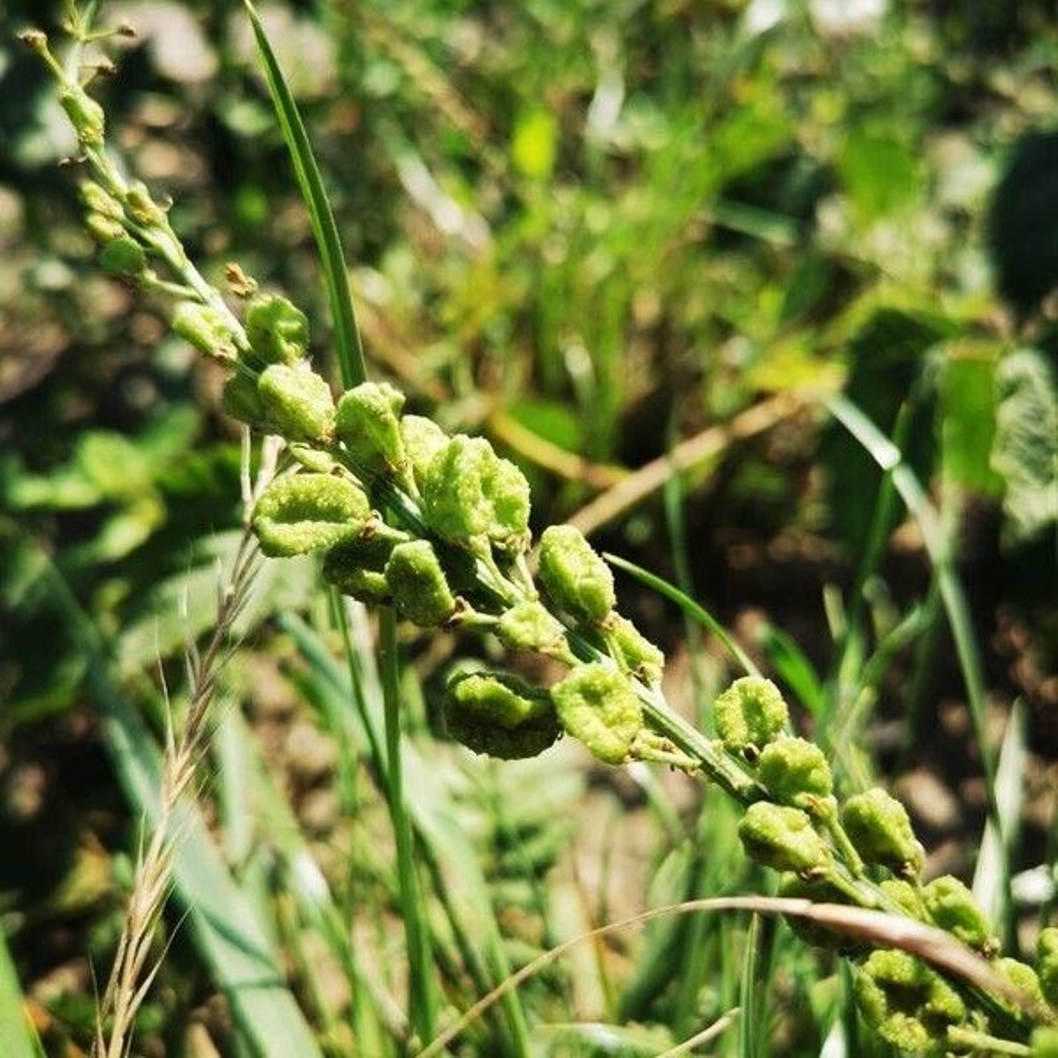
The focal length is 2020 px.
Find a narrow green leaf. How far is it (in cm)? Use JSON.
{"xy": [944, 573], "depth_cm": 14.7}
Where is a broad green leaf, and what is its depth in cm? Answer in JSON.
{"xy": [968, 415], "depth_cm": 17.9}
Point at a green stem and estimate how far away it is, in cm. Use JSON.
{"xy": [404, 843], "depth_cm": 12.4}
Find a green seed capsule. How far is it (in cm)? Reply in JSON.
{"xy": [309, 514], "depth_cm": 10.2}
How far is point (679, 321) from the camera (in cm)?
22.4
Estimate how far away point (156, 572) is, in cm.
16.5
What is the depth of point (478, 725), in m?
0.10
